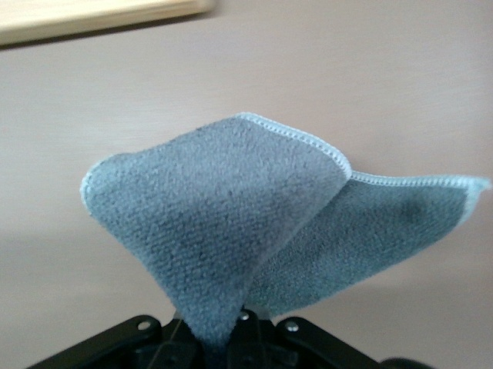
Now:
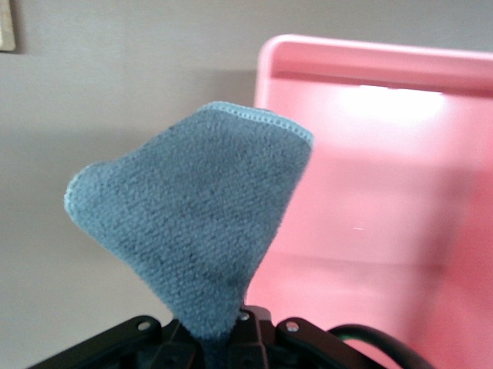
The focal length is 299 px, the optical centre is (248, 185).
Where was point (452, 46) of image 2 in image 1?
out of view
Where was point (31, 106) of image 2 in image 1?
[233, 100]
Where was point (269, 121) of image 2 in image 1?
moved
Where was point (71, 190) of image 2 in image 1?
moved
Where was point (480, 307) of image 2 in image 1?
out of view
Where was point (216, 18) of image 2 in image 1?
out of view
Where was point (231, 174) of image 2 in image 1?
moved
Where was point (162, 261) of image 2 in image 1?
moved
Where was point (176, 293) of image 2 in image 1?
moved
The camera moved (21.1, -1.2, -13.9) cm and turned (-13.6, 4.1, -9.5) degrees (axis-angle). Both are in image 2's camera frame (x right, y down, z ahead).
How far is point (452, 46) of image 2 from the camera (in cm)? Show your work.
In image 1: out of view, so can't triangulate
Depth ≈ 27.6 cm
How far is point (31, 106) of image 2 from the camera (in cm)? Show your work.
In image 1: (233, 100)
Lens distortion: small
Without the rotation = (233, 100) rotated by (13.6, -4.1, 9.5) degrees = (231, 12)
Shift in x = 231 − 31 = 200 px
Pixels from centre = 231 − 248 = -17 px
Depth = (focal length × move right − pixels from centre × move ahead) ÷ shift = (299 × 21.1 − (-17) × (-13.9)) ÷ 200 = (6308.9 − 236.3) ÷ 200 = 6072.6 ÷ 200 = 30.4 cm
